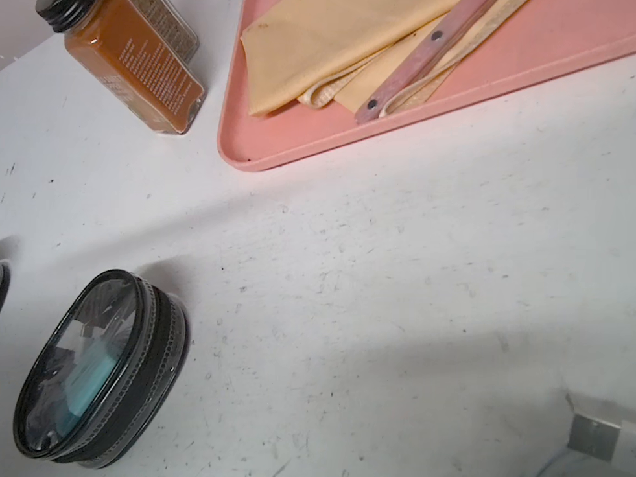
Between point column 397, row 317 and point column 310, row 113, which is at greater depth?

point column 310, row 113

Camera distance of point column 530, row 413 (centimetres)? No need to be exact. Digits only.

15

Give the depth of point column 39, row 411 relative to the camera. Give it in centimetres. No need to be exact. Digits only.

23

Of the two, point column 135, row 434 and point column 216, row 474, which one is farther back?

point column 135, row 434

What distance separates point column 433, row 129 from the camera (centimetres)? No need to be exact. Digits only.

23

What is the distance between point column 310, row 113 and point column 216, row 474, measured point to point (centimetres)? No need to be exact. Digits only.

20

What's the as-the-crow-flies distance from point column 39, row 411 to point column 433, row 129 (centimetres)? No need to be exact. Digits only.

25

